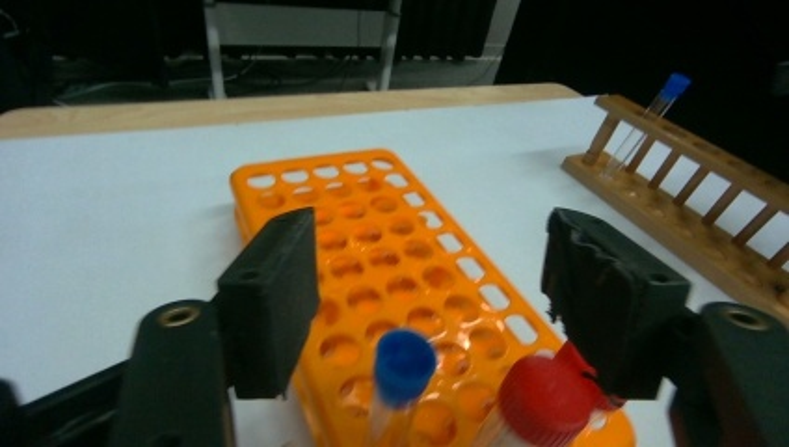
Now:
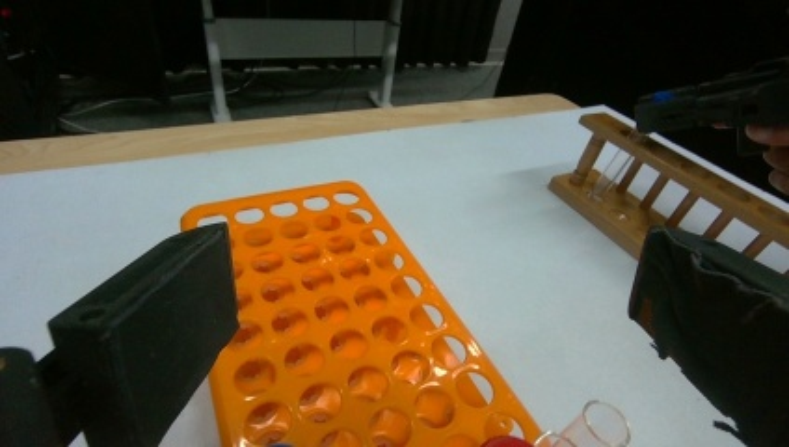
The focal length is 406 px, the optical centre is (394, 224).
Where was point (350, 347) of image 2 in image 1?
[404, 291]
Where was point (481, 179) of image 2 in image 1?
[498, 157]
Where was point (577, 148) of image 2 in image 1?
[590, 129]
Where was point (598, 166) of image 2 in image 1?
[609, 148]
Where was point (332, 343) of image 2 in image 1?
[387, 287]
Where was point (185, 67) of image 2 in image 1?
[181, 53]
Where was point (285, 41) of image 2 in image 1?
[285, 29]
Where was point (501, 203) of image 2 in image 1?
[518, 180]
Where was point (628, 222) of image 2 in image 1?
[637, 199]
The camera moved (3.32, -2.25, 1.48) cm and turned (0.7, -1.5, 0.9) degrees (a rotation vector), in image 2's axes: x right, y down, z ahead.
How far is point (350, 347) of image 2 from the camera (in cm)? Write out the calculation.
In image 1: (404, 291)
Lens distortion: small
With the camera's turn undone = (404, 291) rotated by (-0.7, 1.5, -0.9) degrees = (416, 296)
Shift in x = 416 - 350 = 66 px
Pixels from centre = 416 - 394 = 22 px
Depth = (focal length · move right - pixels from centre · move ahead) / shift = (406 · 3.32 - 22 · 1.48) / 66 = (1347.92 - 32.56) / 66 = 1315.36 / 66 = 19.9 cm
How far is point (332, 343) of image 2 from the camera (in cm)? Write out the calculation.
In image 1: (387, 287)
Lens distortion: small
With the camera's turn undone = (387, 287) rotated by (-0.7, 1.5, -0.9) degrees = (399, 292)
Shift in x = 399 - 332 = 67 px
Pixels from centre = 399 - 394 = 5 px
Depth = (focal length · move right - pixels from centre · move ahead) / shift = (406 · 3.32 - 5 · 1.48) / 67 = (1347.92 - 7.4) / 67 = 1340.52 / 67 = 20.0 cm
